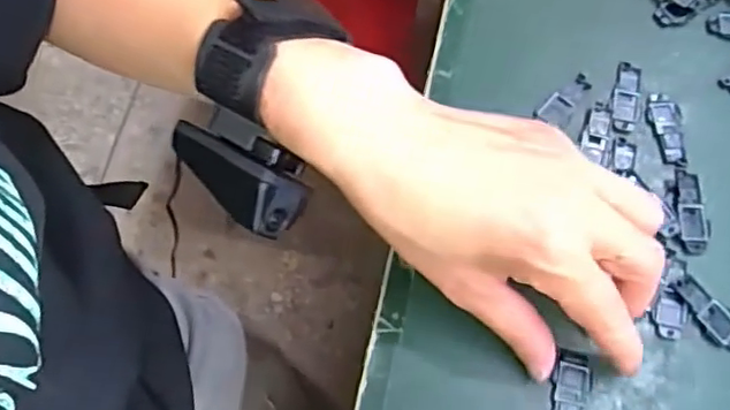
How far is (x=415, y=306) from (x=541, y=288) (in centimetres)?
7.3

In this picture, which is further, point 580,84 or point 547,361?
point 580,84

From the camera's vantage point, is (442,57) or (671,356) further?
(442,57)

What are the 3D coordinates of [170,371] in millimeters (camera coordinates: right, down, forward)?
(-108, 93, 385)

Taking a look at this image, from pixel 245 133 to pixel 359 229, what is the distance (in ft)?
2.408

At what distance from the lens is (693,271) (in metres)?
0.320

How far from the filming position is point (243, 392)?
44.0 centimetres

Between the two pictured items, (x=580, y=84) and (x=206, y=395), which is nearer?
(x=580, y=84)

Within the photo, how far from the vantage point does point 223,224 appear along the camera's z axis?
107.5 cm

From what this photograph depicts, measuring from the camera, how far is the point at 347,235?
1.039 meters

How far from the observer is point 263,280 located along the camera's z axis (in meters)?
1.049

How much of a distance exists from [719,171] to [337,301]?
75.5 centimetres

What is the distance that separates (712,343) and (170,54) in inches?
10.73

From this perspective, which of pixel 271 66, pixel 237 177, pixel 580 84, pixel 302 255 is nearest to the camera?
pixel 271 66

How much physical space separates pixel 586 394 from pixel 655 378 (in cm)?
3.3

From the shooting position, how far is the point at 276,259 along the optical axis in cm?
106.3

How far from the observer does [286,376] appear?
0.454 meters

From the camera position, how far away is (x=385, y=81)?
0.904 ft

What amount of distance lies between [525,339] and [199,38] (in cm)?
18.3

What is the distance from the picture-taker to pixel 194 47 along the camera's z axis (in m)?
0.285

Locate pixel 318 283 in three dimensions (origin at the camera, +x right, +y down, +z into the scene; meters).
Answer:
(-0.071, 0.121, 1.053)

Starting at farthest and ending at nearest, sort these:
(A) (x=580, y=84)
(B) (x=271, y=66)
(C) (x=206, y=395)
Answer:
(C) (x=206, y=395) → (A) (x=580, y=84) → (B) (x=271, y=66)

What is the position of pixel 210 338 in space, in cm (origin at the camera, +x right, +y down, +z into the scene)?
(-10.1, 8.6, 44.8)
